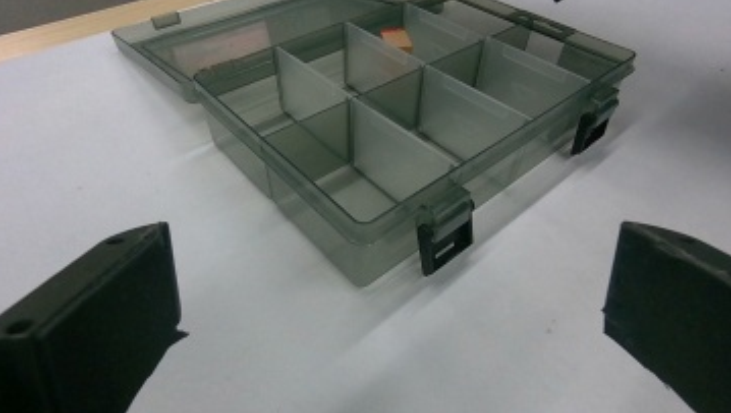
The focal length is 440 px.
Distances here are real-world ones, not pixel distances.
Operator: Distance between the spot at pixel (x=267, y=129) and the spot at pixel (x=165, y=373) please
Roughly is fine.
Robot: Around 6 inches, point to point.
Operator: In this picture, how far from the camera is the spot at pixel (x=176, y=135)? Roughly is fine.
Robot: Roughly 10 inches from the viewpoint.
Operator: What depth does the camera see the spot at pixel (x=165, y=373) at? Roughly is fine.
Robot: Somewhere near 6 inches.
